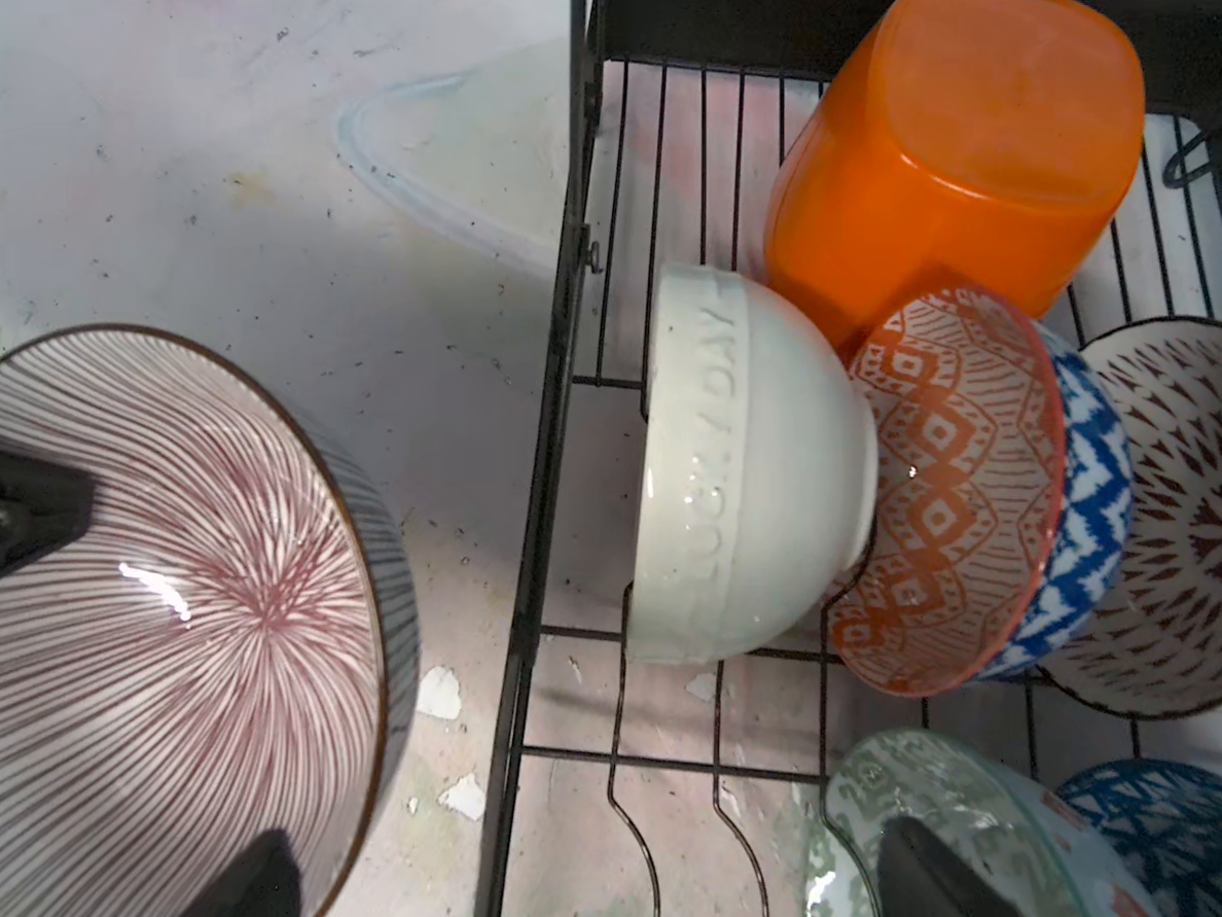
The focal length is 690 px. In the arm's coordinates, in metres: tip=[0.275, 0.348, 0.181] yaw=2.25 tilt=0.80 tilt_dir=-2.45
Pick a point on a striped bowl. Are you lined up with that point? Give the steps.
Striped bowl: pixel (132, 650)
Where the gripper would land if lowered vertically: (579, 774)
Error right in the image ≈ -0.103 m
Error up in the image ≈ 0.032 m
Image right, in the arm's axes = (cos(yaw), sin(yaw)) = (cos(2.25), sin(2.25)) = (-0.628, 0.778)
Image up, in the arm's axes = (-sin(yaw), cos(yaw)) = (-0.778, -0.628)
Move = error right × image right + error up × image up = -0.103 × (-0.628, 0.778) + 0.032 × (-0.778, -0.628) = (0.040, -0.100) m
Target = tip + move = (0.275, 0.348) + (0.040, -0.100) = (0.315, 0.248) m
Length of the move = √(0.040² + (-0.100)²) = 0.108 m
Lined up (within 0.02 m)? 0.108 ≥ 0.02, so no
